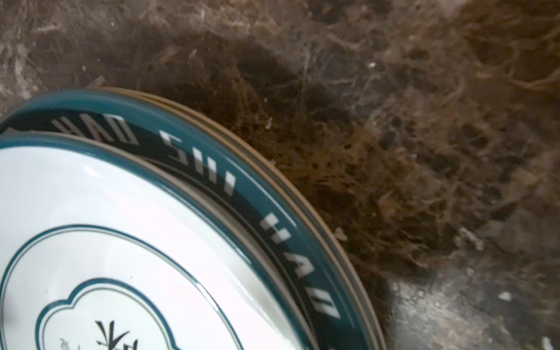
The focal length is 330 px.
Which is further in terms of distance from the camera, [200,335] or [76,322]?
[76,322]

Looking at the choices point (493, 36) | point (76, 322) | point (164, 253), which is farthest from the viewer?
point (76, 322)

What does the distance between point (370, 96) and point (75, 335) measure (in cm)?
16.2

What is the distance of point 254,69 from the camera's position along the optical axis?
0.373ft

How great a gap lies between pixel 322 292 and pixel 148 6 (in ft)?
0.363

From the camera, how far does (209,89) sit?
121mm

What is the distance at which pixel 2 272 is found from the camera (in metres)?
0.146

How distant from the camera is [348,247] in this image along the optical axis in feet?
0.389

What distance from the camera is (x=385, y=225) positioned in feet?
0.367

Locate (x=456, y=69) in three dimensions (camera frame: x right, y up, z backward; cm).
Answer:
(4.8, 2.7, -9.4)

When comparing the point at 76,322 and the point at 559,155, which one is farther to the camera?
the point at 76,322

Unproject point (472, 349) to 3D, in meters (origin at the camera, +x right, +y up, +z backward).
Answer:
(0.064, -0.054, -0.113)

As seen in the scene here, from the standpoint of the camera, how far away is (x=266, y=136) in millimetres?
118

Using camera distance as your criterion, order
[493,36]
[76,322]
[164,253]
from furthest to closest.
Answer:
1. [76,322]
2. [164,253]
3. [493,36]

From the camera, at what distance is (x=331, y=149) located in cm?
11.2

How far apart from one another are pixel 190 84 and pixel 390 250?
90 millimetres

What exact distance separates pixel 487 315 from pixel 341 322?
51 mm

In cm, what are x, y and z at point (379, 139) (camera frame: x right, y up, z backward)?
(3.1, 1.0, -10.6)

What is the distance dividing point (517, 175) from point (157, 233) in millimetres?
112

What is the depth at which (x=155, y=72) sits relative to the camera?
12.7 cm

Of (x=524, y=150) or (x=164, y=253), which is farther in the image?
(x=164, y=253)

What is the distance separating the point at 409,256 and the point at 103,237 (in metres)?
0.112

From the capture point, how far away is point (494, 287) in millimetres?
106
